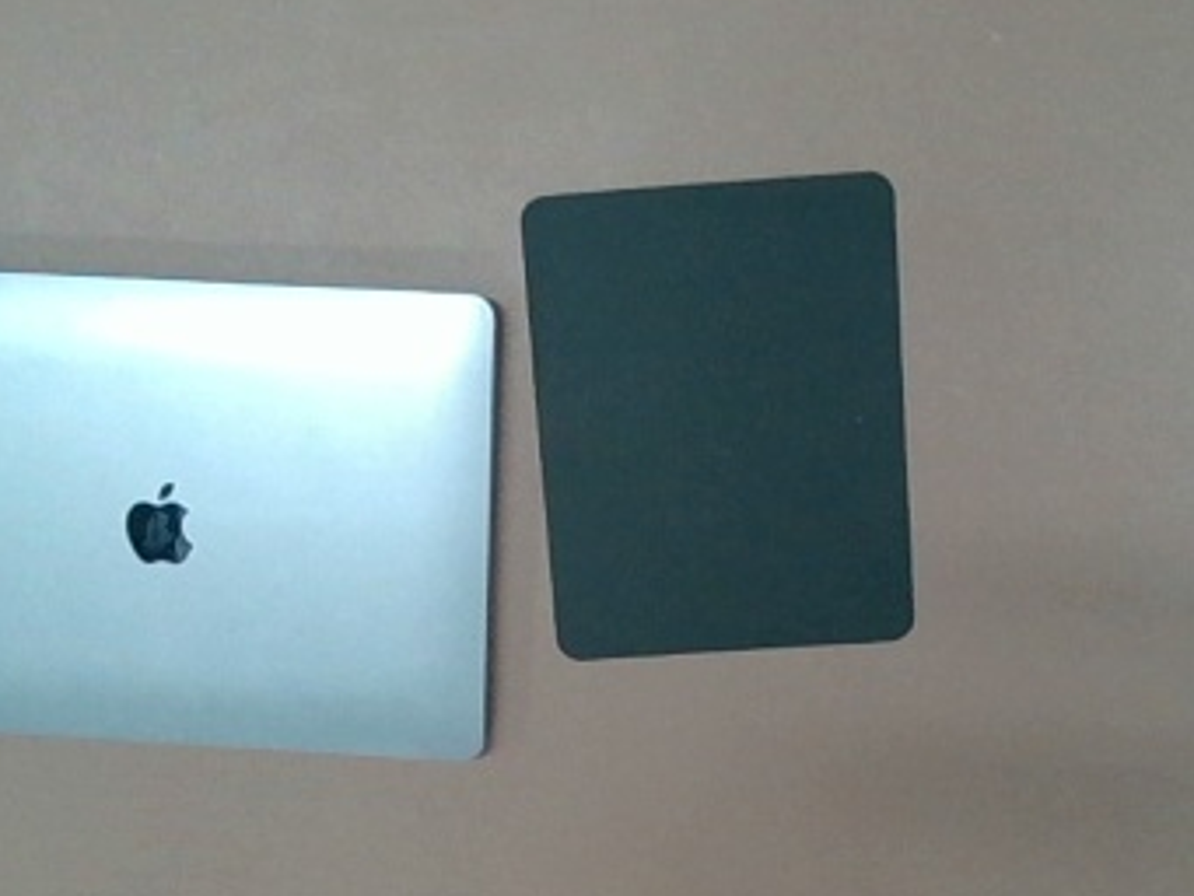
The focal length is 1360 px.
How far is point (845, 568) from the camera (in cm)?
62.0
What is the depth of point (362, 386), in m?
0.602
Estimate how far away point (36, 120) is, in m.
0.595
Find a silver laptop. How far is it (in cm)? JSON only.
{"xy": [183, 512], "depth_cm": 61.3}
